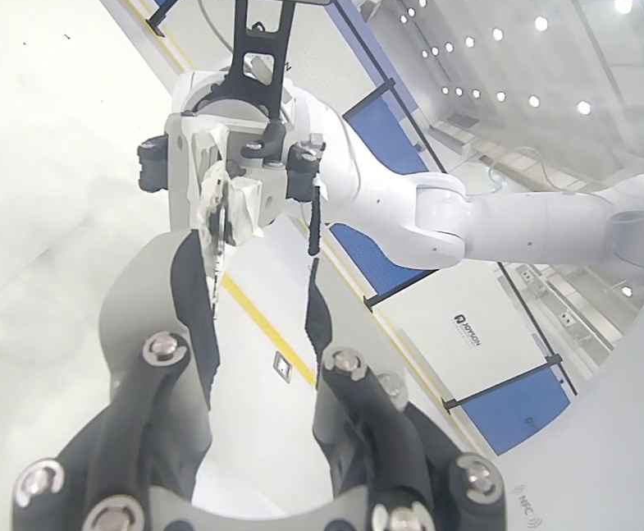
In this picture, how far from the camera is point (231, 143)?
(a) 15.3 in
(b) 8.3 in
b
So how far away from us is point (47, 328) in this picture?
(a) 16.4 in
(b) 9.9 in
b
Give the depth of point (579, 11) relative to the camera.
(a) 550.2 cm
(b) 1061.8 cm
a
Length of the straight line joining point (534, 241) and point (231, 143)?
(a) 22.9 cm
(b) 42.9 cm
b
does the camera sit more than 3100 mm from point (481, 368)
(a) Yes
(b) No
a
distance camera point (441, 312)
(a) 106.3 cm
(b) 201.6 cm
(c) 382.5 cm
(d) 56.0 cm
c
